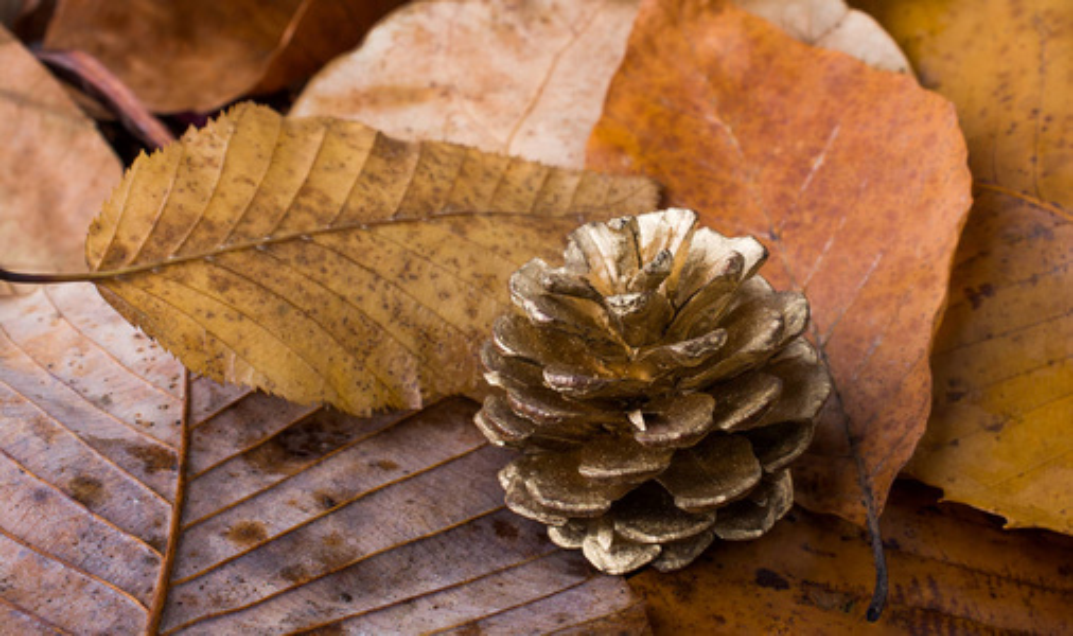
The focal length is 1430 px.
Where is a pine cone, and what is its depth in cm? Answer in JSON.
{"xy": [649, 393], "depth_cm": 18.5}
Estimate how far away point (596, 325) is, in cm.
18.7
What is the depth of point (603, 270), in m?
0.19
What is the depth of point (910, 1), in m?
0.24
